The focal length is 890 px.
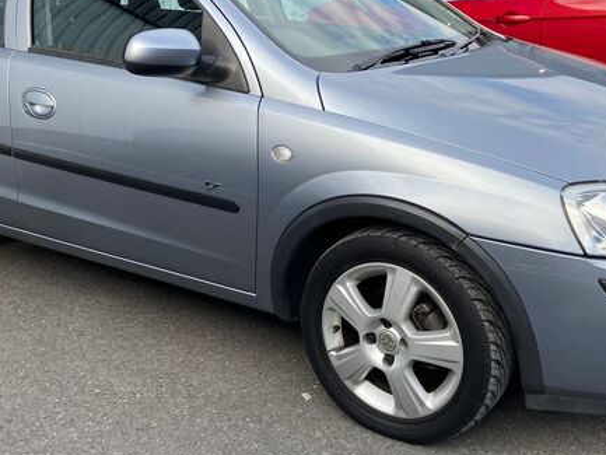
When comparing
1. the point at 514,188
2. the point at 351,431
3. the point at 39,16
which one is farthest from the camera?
the point at 39,16

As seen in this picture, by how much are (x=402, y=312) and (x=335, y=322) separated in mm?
269

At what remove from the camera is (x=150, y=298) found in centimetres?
388

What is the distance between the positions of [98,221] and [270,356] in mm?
825

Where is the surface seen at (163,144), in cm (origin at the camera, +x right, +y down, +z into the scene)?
(-49, -29, 307)

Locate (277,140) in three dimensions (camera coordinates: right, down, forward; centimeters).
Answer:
(-8, -28, 282)

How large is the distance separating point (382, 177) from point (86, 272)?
2.03 m

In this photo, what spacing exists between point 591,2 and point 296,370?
3.47 meters

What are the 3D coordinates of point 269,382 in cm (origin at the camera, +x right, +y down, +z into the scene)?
(-12, 55, 320)

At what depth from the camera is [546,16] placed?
221 inches

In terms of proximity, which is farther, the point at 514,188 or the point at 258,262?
the point at 258,262

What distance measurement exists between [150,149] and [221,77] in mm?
380

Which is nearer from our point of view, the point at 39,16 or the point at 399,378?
the point at 399,378

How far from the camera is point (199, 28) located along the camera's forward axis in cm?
309

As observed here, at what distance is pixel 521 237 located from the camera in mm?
2438

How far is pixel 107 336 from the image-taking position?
3.54 m

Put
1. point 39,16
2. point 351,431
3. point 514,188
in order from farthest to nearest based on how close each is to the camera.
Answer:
point 39,16 → point 351,431 → point 514,188

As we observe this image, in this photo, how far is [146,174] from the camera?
314 centimetres

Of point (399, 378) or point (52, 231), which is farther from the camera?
point (52, 231)

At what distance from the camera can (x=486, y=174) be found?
2.50 meters

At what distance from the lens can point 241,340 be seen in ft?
11.5

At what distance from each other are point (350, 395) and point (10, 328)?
1517mm

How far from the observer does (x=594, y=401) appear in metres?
2.56
